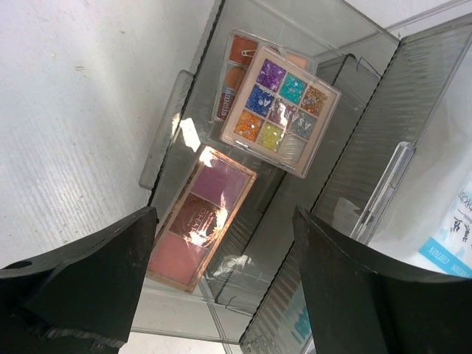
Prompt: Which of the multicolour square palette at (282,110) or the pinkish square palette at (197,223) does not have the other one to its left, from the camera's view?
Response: The pinkish square palette

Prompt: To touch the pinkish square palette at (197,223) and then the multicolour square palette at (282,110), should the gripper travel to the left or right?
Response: Right

